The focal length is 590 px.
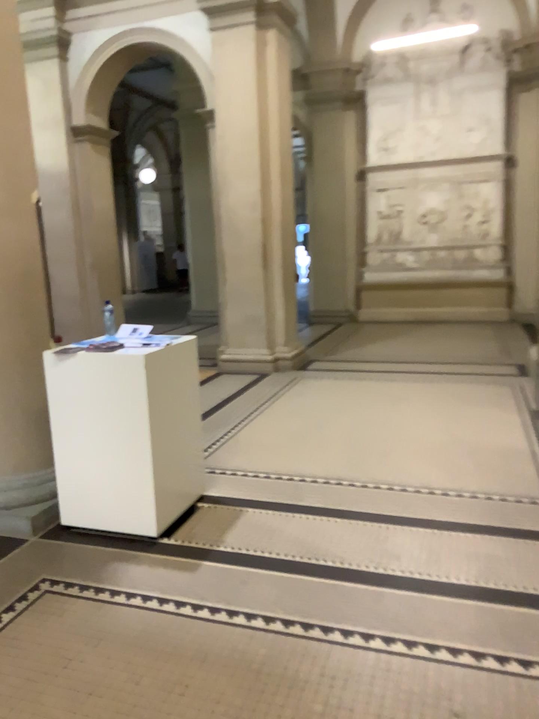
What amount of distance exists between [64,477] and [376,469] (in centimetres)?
196

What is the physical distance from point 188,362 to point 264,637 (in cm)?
151

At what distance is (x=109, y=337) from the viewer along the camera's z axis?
329 centimetres

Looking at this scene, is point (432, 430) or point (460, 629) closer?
point (460, 629)

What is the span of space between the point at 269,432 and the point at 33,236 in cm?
238

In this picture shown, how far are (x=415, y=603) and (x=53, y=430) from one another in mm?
2010

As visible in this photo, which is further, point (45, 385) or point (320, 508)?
point (320, 508)

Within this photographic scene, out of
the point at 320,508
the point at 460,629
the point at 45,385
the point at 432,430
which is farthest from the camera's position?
the point at 432,430

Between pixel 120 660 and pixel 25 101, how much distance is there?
2905 millimetres

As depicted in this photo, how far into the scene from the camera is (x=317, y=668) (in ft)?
6.93

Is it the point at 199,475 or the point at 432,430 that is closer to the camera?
the point at 199,475

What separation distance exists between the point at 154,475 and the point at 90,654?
0.97 metres

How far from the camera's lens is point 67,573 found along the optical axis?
2.80m

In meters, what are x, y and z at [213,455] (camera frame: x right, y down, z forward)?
(-0.40, 0.76, 4.34)

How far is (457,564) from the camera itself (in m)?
2.75

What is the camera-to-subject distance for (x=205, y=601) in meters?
2.54

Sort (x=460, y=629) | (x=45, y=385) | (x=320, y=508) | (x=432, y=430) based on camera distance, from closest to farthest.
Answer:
(x=460, y=629) < (x=45, y=385) < (x=320, y=508) < (x=432, y=430)

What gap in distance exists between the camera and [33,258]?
129 inches

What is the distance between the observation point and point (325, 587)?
8.58 feet

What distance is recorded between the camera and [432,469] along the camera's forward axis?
3889 millimetres

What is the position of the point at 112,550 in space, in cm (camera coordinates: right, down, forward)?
(-79, 101, 301)

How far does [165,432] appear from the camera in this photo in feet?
10.3

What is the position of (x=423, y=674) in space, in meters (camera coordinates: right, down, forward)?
(0.54, 1.12, 2.07)
